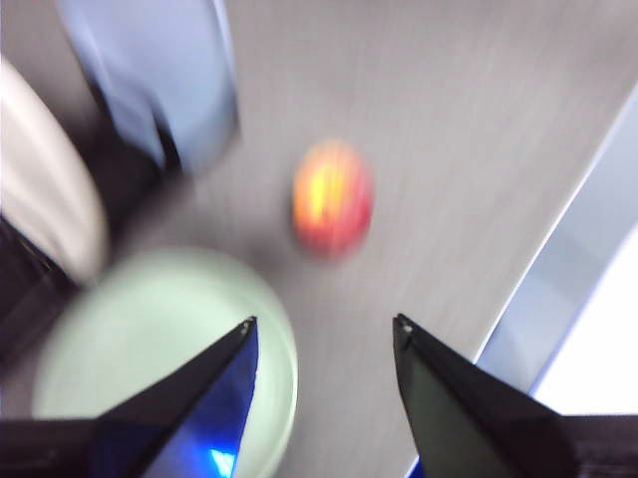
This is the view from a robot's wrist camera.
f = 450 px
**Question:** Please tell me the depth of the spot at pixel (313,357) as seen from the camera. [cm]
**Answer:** 39.3cm

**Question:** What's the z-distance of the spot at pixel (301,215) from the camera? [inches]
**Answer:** 15.9in

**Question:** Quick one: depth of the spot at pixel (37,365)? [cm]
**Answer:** 39.5cm

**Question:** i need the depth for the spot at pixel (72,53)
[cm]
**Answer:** 52.2cm

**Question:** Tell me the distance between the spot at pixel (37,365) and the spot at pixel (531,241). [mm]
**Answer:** 462mm

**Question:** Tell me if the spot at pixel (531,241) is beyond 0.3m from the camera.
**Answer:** yep

